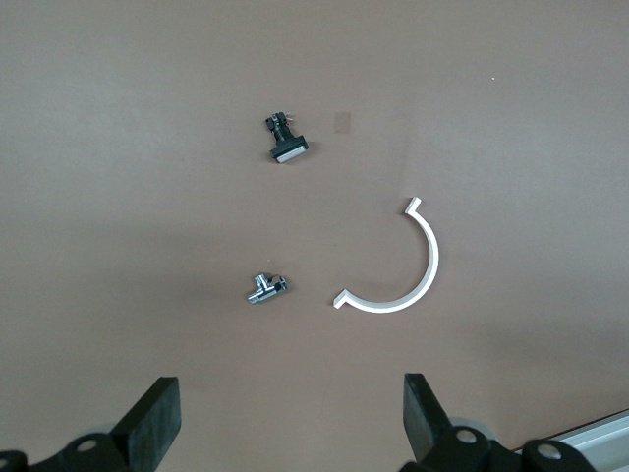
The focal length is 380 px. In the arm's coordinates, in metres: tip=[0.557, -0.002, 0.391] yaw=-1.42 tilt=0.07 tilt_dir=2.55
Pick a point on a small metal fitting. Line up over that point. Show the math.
Small metal fitting: at (264, 288)
Going straight down, the gripper lands at: (323, 244)
Offset right in the picture ≈ -0.085 m
Offset up in the picture ≈ -0.060 m
Picture right, in the arm's axes = (cos(yaw), sin(yaw)) = (cos(-1.42), sin(-1.42)) = (0.150, -0.989)
Picture up, in the arm's axes = (-sin(yaw), cos(yaw)) = (0.989, 0.150)
Move = offset right × picture right + offset up × picture up = -0.085 × (0.150, -0.989) + (-0.060) × (0.989, 0.150) = (-0.072, 0.075) m
Target = tip + move = (0.557, -0.002) + (-0.072, 0.075) = (0.485, 0.073) m
Length of the move = √((-0.072)² + 0.075²) = 0.104 m
Lined up before the move (within 0.02 m)? 0.104 ≥ 0.02, so no
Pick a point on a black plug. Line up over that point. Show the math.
Black plug: at (285, 141)
Going straight down, the gripper lands at: (323, 244)
Offset right in the picture ≈ -0.049 m
Offset up in the picture ≈ 0.145 m
Picture right, in the arm's axes = (cos(yaw), sin(yaw)) = (cos(-1.42), sin(-1.42)) = (0.150, -0.989)
Picture up, in the arm's axes = (-sin(yaw), cos(yaw)) = (0.989, 0.150)
Move = offset right × picture right + offset up × picture up = -0.049 × (0.150, -0.989) + 0.145 × (0.989, 0.150) = (0.136, 0.070) m
Target = tip + move = (0.557, -0.002) + (0.136, 0.070) = (0.693, 0.068) m
Length of the move = √(0.136² + 0.070²) = 0.153 m
Lined up before the move (within 0.02 m)? 0.153 ≥ 0.02, so no
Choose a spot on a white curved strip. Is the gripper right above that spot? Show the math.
White curved strip: at (423, 286)
Going straight down, the gripper lands at: (323, 244)
Offset right in the picture ≈ 0.141 m
Offset up in the picture ≈ -0.061 m
Picture right, in the arm's axes = (cos(yaw), sin(yaw)) = (cos(-1.42), sin(-1.42)) = (0.150, -0.989)
Picture up, in the arm's axes = (-sin(yaw), cos(yaw)) = (0.989, 0.150)
Move = offset right × picture right + offset up × picture up = 0.141 × (0.150, -0.989) + (-0.061) × (0.989, 0.150) = (-0.039, -0.149) m
Target = tip + move = (0.557, -0.002) + (-0.039, -0.149) = (0.518, -0.151) m
Length of the move = √((-0.039)² + (-0.149)²) = 0.154 m
Lined up (within 0.02 m)? 0.154 ≥ 0.02, so no
